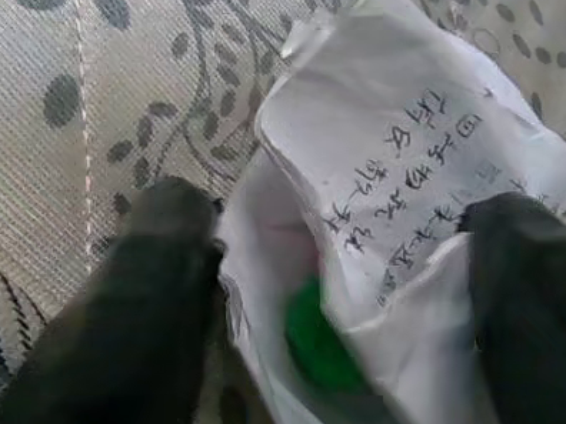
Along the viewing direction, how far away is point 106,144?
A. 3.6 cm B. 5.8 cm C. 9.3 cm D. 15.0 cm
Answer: C
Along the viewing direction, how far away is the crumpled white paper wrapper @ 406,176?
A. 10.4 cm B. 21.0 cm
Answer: A
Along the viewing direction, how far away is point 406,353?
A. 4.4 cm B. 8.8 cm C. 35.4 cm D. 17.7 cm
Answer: B
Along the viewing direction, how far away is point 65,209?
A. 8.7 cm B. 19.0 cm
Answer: A
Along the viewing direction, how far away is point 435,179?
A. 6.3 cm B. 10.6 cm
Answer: B
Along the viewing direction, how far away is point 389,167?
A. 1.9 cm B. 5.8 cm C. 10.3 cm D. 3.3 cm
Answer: C
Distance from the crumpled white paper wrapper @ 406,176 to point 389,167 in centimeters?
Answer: 0.4 cm
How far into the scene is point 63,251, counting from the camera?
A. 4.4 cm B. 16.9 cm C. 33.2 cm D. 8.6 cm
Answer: D
